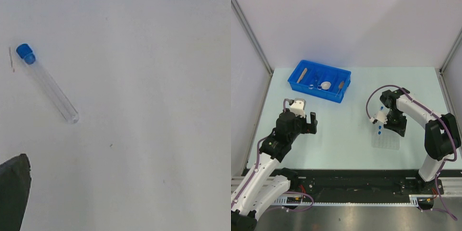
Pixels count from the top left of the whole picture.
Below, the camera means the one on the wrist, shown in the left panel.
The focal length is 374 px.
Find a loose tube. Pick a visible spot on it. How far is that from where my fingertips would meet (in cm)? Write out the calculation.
Where the fingertips would meet: at (139, 166), depth ≈ 14.9 cm
Loose tube: at (47, 82), depth ≈ 34.1 cm
Ahead = object depth - fingertip depth = 34.1 - 14.9 = 19.2 cm
Right of the fingertips ≈ -8.6 cm
Down from the fingertips ≈ -5.4 cm
Straight-line distance = sqrt(ahead^2 + right^2 + down^2) = sqrt(19.2^2 + (-8.6)^2 + (-5.4)^2) = 21.7 cm
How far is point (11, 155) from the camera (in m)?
0.326
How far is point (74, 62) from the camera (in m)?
0.347
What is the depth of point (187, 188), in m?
0.324
